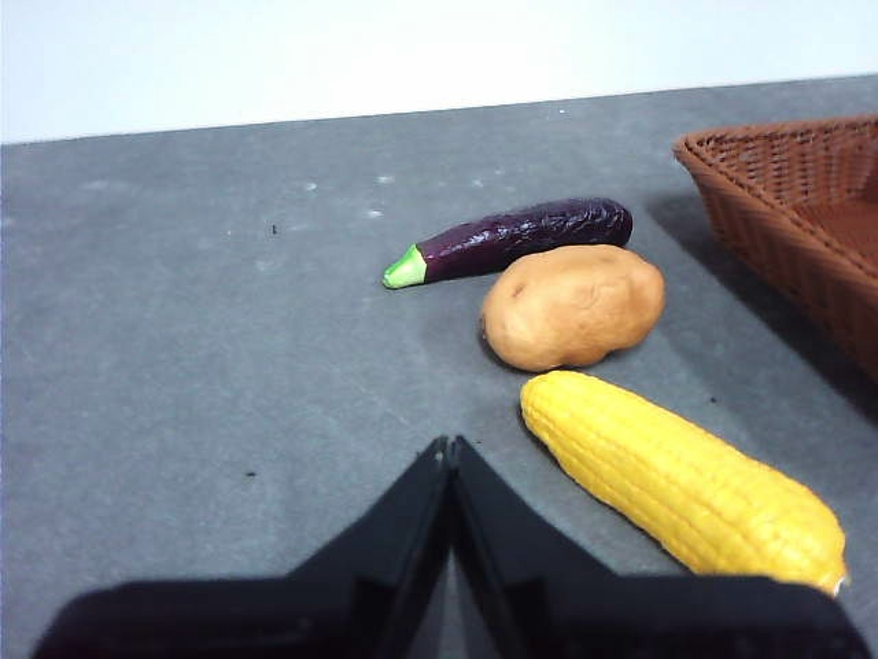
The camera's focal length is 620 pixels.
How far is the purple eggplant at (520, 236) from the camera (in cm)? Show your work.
Actual size ≈ 15.8 cm
Endpoints: (395, 262), (629, 215)
Size in the image = √((629 − 395)² + (262 − 215)²) = 239 px
Distance from the camera = focal length × actual size / size in the image = 620 × 15.8 / 239 = 41.0 cm
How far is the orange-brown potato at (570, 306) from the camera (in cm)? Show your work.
Actual size ≈ 9.1 cm
Endpoints: (481, 318), (663, 294)
Size in the image = √((663 − 481)² + (318 − 294)²) = 184 px
Distance from the camera = focal length × actual size / size in the image = 620 × 9.1 / 184 = 30.7 cm
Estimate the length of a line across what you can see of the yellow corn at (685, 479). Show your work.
Actual size ≈ 4.3 cm
Endpoints: (654, 536), (711, 434)
Size in the image = √((711 − 654)² + (536 − 434)²) = 117 px
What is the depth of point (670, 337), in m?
0.349
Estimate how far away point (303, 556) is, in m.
0.236
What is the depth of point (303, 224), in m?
0.473
